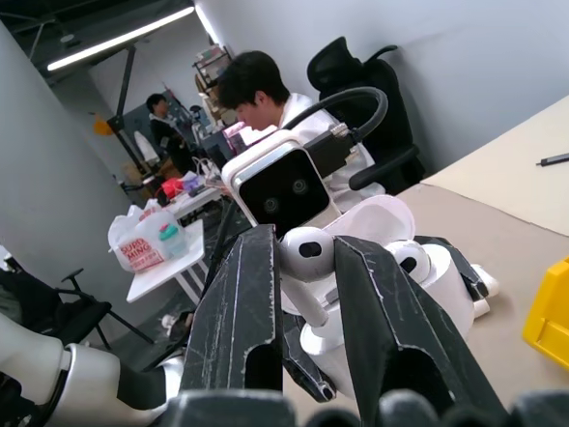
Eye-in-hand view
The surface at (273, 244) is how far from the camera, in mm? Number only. 85
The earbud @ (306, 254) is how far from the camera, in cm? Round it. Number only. 10
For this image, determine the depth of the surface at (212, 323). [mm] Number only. 63
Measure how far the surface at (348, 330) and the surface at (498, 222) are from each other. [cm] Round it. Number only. 49
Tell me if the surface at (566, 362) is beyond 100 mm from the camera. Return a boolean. true
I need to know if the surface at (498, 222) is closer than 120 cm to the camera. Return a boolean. true
